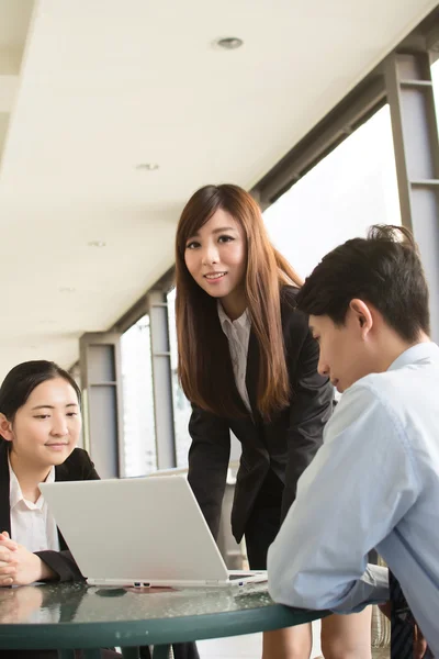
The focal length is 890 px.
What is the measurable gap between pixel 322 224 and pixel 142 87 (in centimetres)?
174

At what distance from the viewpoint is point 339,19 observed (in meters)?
4.54

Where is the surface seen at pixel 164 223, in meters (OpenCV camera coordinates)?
(-0.50, -0.95, 7.96)

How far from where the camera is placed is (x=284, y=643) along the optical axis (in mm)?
1919

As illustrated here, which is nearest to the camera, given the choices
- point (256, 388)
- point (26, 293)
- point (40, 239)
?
point (256, 388)

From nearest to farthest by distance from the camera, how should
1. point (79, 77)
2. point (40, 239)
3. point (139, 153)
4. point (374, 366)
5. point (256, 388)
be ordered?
point (374, 366) < point (256, 388) < point (79, 77) < point (139, 153) < point (40, 239)

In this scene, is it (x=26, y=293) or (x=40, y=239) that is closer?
(x=40, y=239)

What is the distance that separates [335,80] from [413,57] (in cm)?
53

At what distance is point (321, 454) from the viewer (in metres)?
1.13

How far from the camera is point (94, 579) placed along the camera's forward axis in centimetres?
151

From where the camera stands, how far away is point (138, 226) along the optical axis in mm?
8078

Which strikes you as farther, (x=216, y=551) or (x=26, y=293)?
(x=26, y=293)

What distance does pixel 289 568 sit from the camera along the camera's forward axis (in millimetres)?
1114

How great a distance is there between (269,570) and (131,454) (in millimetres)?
11684

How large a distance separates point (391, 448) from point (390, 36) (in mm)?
4103

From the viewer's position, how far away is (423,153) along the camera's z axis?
4742 mm

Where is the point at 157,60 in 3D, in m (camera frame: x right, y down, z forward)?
(-0.34, -1.47, 4.87)

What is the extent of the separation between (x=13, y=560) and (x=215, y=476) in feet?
2.14

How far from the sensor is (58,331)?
1288cm

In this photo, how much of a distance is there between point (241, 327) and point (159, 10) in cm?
270

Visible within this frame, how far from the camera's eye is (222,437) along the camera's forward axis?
2.12 m

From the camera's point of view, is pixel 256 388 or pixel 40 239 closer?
pixel 256 388

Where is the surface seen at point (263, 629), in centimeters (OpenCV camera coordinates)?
(6, 37, 111)
